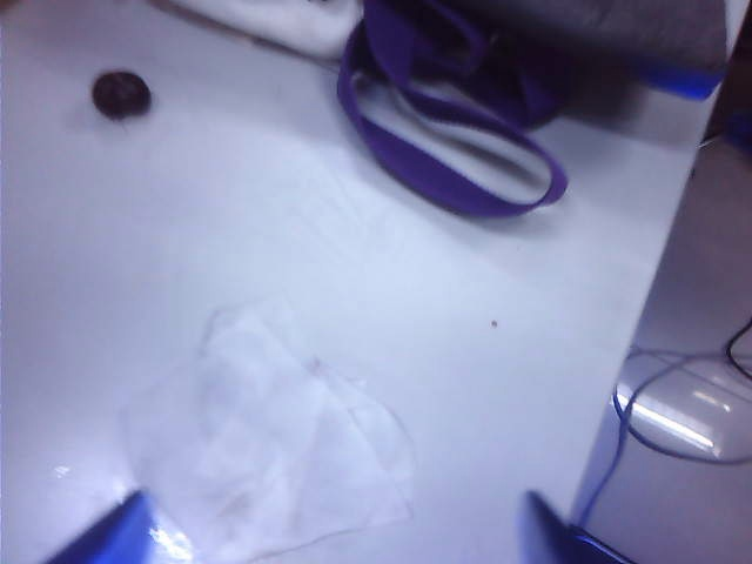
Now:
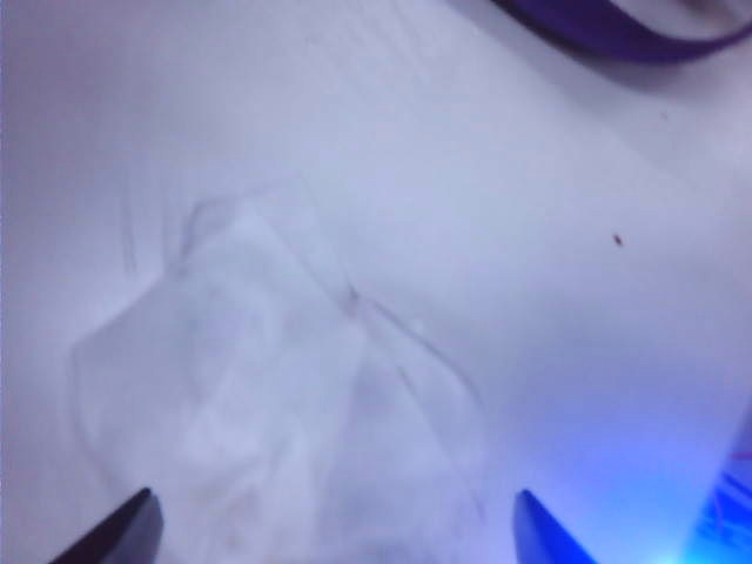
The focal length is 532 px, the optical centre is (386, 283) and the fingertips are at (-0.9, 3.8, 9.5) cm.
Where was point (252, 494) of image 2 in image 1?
[245, 497]
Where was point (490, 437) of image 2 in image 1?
[416, 457]
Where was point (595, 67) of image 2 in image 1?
[471, 221]
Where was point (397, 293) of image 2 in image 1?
[349, 362]
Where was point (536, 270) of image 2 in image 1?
[441, 344]
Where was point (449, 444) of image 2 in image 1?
[386, 463]
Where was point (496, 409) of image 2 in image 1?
[419, 438]
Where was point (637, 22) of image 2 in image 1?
[491, 195]
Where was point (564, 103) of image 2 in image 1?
[454, 242]
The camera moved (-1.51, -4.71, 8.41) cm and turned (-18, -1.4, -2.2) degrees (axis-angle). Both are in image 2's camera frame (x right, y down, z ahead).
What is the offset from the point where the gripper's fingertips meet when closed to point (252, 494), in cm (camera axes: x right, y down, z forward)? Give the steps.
Same point in image 1: (245, 497)
Lens distortion: small
With the camera's turn undone = (245, 497) rotated by (18, 1.4, 2.2) degrees = (264, 314)
Disparity in y = 314 − 494 = -180 px
Pixels from centre = 314 − 283 = 31 px
Depth = (focal length × move down − pixels from centre × move ahead) / disparity = (532 × (-4.71) − 31 × 8.41) / (-180) = (-2505.72 − 260.71) / (-180) = -2766.43 / (-180) = 15.4 cm
Right of the camera = (x − centre x) × depth / focal length = (252 − 386) × 15.4 / 532 = -3.9 cm
Down from the camera = (y − centre y) × depth / focal length = (494 − 283) × 15.4 / 532 = 6.1 cm
From the fingertips = (right, down, depth) − fingertips = (-3.9, 6.1, 15.4) − (-0.9, 3.8, 9.5) = (-3.0, 2.3, 5.9) cm
Between the fingers? no
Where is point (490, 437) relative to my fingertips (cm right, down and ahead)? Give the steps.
Same point in image 1: (416, 457)
Lens distortion: small
With the camera's turn undone = (416, 457) rotated by (18, 1.4, 2.2) degrees = (424, 285)
Disparity in y = 285 − 437 = -152 px
Pixels from centre = 285 − 283 = 2 px
Depth = (focal length × move down − pixels from centre × move ahead) / disparity = (532 × (-4.71) − 2 × 8.41) / (-152) = (-2505.72 − 16.82) / (-152) = -2522.54 / (-152) = 16.6 cm
Right of the camera = (x − centre x) × depth / focal length = (490 − 386) × 16.6 / 532 = 3.2 cm
Down from the camera = (y − centre y) × depth / focal length = (437 − 283) × 16.6 / 532 = 4.8 cm
From the fingertips = (right, down, depth) − fingertips = (3.2, 4.8, 16.6) − (-0.9, 3.8, 9.5) = (4.1, 1.0, 7.1) cm
Between the fingers? no
